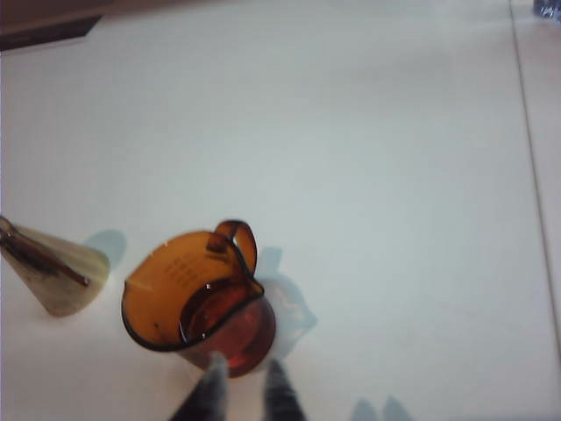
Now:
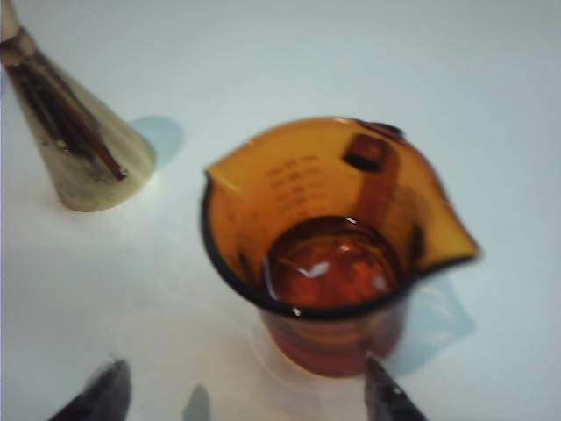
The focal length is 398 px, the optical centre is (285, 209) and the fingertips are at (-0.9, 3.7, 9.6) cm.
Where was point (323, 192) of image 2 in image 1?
[206, 268]
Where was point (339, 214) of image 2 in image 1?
[223, 276]
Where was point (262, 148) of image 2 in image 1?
[158, 257]
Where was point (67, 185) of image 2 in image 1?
[50, 301]
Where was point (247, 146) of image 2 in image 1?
[149, 258]
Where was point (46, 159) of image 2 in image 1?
[32, 289]
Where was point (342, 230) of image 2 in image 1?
[229, 284]
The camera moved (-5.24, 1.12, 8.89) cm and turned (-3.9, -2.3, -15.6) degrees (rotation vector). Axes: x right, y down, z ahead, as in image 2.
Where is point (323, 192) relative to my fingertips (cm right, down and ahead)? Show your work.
Match in image 1: (206, 268)
Lens distortion: small
Corrected for the turn = (206, 268) rotated by (3.9, 2.3, 15.6) degrees = (214, 220)
Disparity in x = 214 - 323 = -109 px
Pixels from centre = 214 - 285 = -71 px
Depth = (focal length * move right - pixels from centre * move ahead) / disparity = (398 * (-5.24) - (-71) * 8.89) / (-109) = (-2085.52 - (-631.19)) / (-109) = -1454.33 / (-109) = 13.3 cm
Right of the camera = (x - centre x) * depth / focal length = (323 - 285) * 13.3 / 398 = 1.3 cm
Down from the camera = (y - centre y) * depth / focal length = (192 - 209) * 13.3 / 398 = -0.6 cm
Offset = (right, down, depth) - fingertips = (1.3, -0.6, 13.3) - (-0.9, 3.7, 9.6) = (2.2, -4.3, 3.7) cm
Between the fingers? no
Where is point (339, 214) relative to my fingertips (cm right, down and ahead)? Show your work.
Match in image 1: (223, 276)
Lens distortion: small
Corrected for the turn = (223, 276) rotated by (3.9, 2.3, 15.6) degrees = (228, 232)
Disparity in x = 228 - 339 = -111 px
Pixels from centre = 228 - 285 = -57 px
Depth = (focal length * move right - pixels from centre * move ahead) / disparity = (398 * (-5.24) - (-57) * 8.89) / (-111) = (-2085.52 - (-506.73)) / (-111) = -1578.79 / (-111) = 14.2 cm
Right of the camera = (x - centre x) * depth / focal length = (339 - 285) * 14.2 / 398 = 1.9 cm
Down from the camera = (y - centre y) * depth / focal length = (214 - 209) * 14.2 / 398 = 0.2 cm
Offset = (right, down, depth) - fingertips = (1.9, 0.2, 14.2) - (-0.9, 3.7, 9.6) = (2.8, -3.5, 4.6) cm
Between the fingers? no
